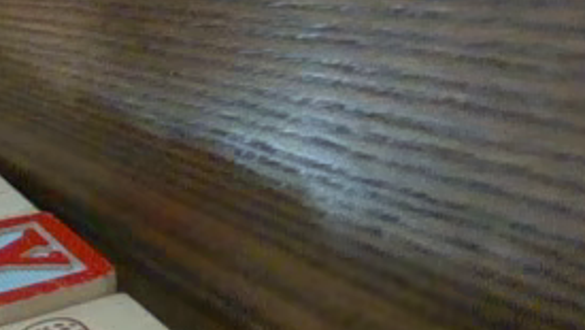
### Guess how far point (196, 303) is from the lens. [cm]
11.4 centimetres, roughly.

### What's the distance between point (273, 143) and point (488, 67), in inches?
1.2 inches

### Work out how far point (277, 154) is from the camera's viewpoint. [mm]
Looks like 95 millimetres.

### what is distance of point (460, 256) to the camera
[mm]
It's about 79 millimetres away.

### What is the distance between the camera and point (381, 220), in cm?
Somewhere near 8.5 centimetres.

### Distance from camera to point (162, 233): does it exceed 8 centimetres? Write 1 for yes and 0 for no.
1

